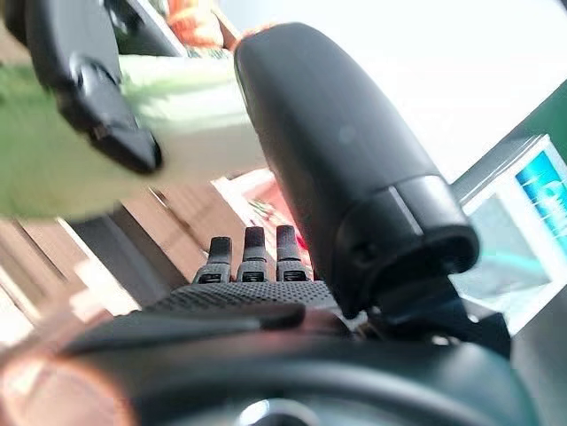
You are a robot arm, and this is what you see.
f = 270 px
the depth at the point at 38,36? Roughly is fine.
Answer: About 12cm
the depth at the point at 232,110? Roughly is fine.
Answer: About 17cm
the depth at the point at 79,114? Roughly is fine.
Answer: About 14cm
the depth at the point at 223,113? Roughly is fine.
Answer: About 17cm
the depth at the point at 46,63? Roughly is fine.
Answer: About 12cm
